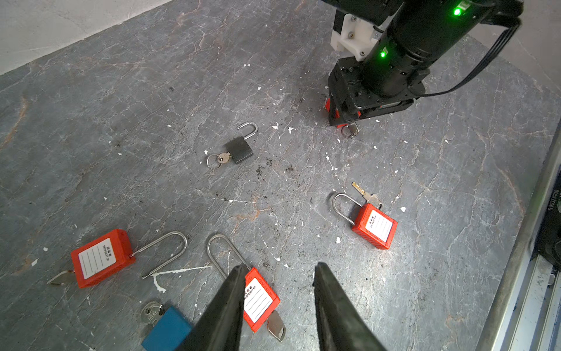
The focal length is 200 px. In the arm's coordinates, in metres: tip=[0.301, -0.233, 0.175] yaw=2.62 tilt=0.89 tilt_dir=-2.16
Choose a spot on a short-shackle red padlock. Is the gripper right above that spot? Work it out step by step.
Short-shackle red padlock: at (375, 226)
Going straight down, the gripper lands at: (267, 269)
Gap right in the picture ≈ 0.139 m
Gap up in the picture ≈ 0.045 m
Picture right, in the arm's axes = (cos(yaw), sin(yaw)) = (cos(2.62), sin(2.62)) = (-0.867, 0.498)
Picture up, in the arm's axes = (-sin(yaw), cos(yaw)) = (-0.498, -0.867)
Move = gap right × picture right + gap up × picture up = 0.139 × (-0.867, 0.498) + 0.045 × (-0.498, -0.867) = (-0.143, 0.030) m
New position = tip + move = (0.301, -0.233) + (-0.143, 0.030) = (0.158, -0.203) m
Distance to move = √((-0.143)² + 0.030²) = 0.146 m
Lined up (within 0.02 m)? 0.146 ≥ 0.02, so no
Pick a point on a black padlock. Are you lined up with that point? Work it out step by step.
Black padlock: at (239, 149)
Going straight down, the gripper lands at: (267, 269)
Gap right in the picture ≈ -0.042 m
Gap up in the picture ≈ 0.145 m
Picture right, in the arm's axes = (cos(yaw), sin(yaw)) = (cos(2.62), sin(2.62)) = (-0.867, 0.498)
Picture up, in the arm's axes = (-sin(yaw), cos(yaw)) = (-0.498, -0.867)
Move = gap right × picture right + gap up × picture up = -0.042 × (-0.867, 0.498) + 0.145 × (-0.498, -0.867) = (-0.036, -0.147) m
New position = tip + move = (0.301, -0.233) + (-0.036, -0.147) = (0.265, -0.380) m
Distance to move = √((-0.036)² + (-0.147)²) = 0.151 m
Lined up (within 0.02 m)? 0.151 ≥ 0.02, so no
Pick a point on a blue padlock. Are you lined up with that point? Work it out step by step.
Blue padlock: at (166, 330)
Going straight down, the gripper lands at: (267, 269)
Gap right in the picture ≈ -0.102 m
Gap up in the picture ≈ -0.051 m
Picture right, in the arm's axes = (cos(yaw), sin(yaw)) = (cos(2.62), sin(2.62)) = (-0.867, 0.498)
Picture up, in the arm's axes = (-sin(yaw), cos(yaw)) = (-0.498, -0.867)
Move = gap right × picture right + gap up × picture up = -0.102 × (-0.867, 0.498) + (-0.051) × (-0.498, -0.867) = (0.114, -0.007) m
New position = tip + move = (0.301, -0.233) + (0.114, -0.007) = (0.415, -0.240) m
Distance to move = √(0.114² + (-0.007)²) = 0.114 m
Lined up (within 0.02 m)? 0.114 ≥ 0.02, so no
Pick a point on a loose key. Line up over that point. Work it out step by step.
Loose key: at (364, 192)
Going straight down, the gripper lands at: (267, 269)
Gap right in the picture ≈ 0.143 m
Gap up in the picture ≈ 0.094 m
Picture right, in the arm's axes = (cos(yaw), sin(yaw)) = (cos(2.62), sin(2.62)) = (-0.867, 0.498)
Picture up, in the arm's axes = (-sin(yaw), cos(yaw)) = (-0.498, -0.867)
Move = gap right × picture right + gap up × picture up = 0.143 × (-0.867, 0.498) + 0.094 × (-0.498, -0.867) = (-0.171, -0.010) m
New position = tip + move = (0.301, -0.233) + (-0.171, -0.010) = (0.130, -0.243) m
Distance to move = √((-0.171)² + (-0.010)²) = 0.171 m
Lined up already (within 0.02 m)? 0.171 ≥ 0.02, so no
